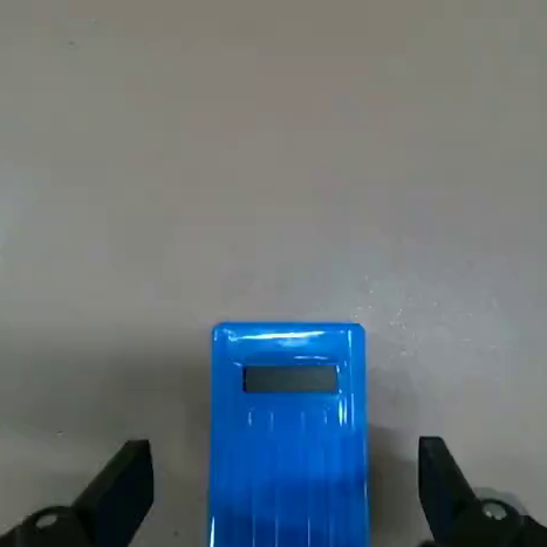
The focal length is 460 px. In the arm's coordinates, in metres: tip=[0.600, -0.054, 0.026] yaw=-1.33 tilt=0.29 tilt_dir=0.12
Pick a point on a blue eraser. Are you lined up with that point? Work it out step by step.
Blue eraser: pixel (289, 433)
Going straight down, the gripper lands at: (289, 441)
Gap right in the image ≈ 0.001 m
Gap up in the image ≈ 0.005 m
Image right, in the arm's axes = (cos(yaw), sin(yaw)) = (cos(-1.33), sin(-1.33)) = (0.238, -0.971)
Image up, in the arm's axes = (-sin(yaw), cos(yaw)) = (0.971, 0.238)
Move = gap right * image right + gap up * image up = 0.001 * (0.238, -0.971) + 0.005 * (0.971, 0.238) = (0.005, 0.000) m
Goal = tip + move = (0.600, -0.054) + (0.005, 0.000) = (0.605, -0.054) m
Distance to move = sqrt(0.005^2 + 0.000^2) = 0.005 m
Lined up (within 0.02 m)? 0.005 < 0.02, so yes
